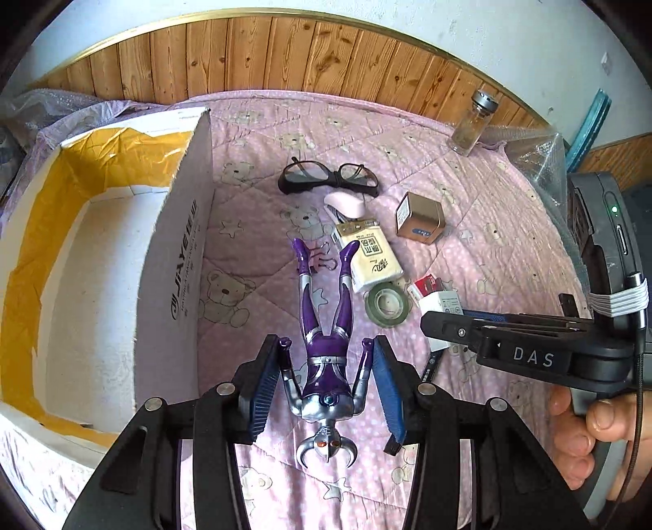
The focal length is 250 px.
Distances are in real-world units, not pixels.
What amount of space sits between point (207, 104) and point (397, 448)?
67.7 cm

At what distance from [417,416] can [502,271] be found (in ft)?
1.244

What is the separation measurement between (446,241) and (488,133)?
54.5 centimetres

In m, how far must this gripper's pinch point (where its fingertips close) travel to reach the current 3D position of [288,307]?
0.119

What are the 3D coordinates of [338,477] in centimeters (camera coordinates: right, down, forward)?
(1.1, 18.1, 17.1)

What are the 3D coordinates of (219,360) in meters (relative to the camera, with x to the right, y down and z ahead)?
(-0.097, 0.076, 0.205)

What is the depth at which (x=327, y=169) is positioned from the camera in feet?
1.101

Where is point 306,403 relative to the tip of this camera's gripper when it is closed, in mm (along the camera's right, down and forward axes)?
(-8, 20, -32)

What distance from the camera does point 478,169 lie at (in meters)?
0.501

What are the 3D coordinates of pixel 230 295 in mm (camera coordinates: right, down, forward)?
(-96, 20, 236)

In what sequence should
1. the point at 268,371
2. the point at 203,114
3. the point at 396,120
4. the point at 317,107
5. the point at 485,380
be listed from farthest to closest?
the point at 396,120 > the point at 317,107 > the point at 485,380 > the point at 203,114 > the point at 268,371

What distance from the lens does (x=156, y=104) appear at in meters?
0.395

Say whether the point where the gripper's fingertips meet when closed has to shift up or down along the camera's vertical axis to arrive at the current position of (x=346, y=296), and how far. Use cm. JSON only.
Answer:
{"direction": "up", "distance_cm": 2.4}

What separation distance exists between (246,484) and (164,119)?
1.220 feet

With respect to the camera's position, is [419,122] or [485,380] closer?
[485,380]

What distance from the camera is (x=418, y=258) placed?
1.009 feet

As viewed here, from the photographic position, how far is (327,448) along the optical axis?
8.8 cm

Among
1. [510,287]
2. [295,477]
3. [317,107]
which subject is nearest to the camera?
[295,477]

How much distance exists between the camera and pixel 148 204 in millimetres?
265

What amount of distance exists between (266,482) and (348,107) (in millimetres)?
679

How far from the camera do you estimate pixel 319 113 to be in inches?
17.87

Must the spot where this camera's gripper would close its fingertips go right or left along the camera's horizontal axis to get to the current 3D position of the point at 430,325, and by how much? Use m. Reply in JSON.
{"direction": "right", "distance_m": 0.068}

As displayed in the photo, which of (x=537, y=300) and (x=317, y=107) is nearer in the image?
(x=537, y=300)

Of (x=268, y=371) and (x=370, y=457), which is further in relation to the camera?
(x=370, y=457)

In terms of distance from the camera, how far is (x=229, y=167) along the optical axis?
32.4 cm

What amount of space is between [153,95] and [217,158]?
1.186 feet

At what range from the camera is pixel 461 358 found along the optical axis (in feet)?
0.823
